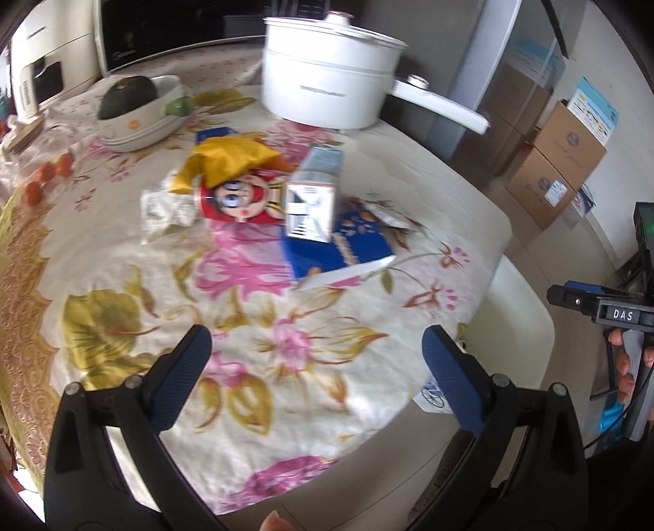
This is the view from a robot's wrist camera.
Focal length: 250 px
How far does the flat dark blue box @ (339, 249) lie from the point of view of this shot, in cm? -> 21.2cm
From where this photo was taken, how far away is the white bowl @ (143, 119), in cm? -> 24.7cm
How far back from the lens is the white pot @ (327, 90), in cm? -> 29.9cm
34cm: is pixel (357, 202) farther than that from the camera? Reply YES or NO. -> NO
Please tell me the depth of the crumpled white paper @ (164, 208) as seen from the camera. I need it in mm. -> 203mm
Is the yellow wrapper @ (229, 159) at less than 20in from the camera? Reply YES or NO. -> YES
